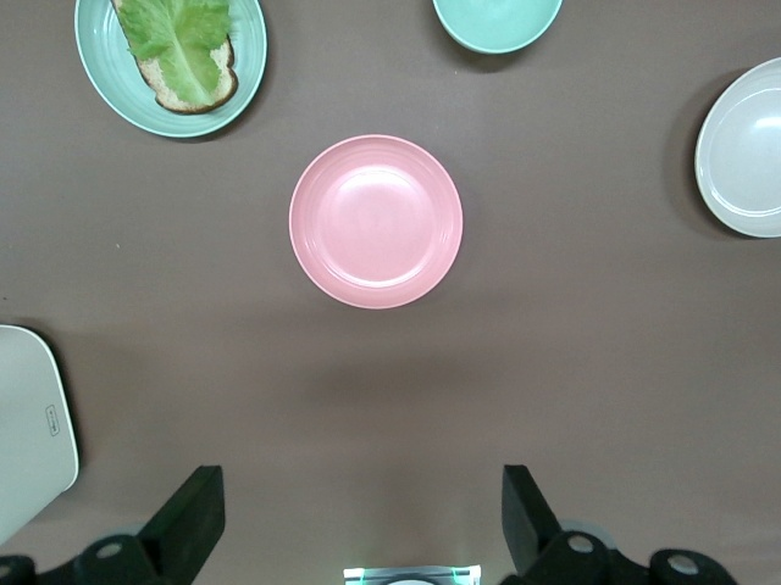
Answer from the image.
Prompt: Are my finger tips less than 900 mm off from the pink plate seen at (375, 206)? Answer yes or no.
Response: Yes

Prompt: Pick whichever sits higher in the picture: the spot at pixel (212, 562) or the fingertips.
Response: The fingertips

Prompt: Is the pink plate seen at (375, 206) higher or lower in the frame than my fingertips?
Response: Higher

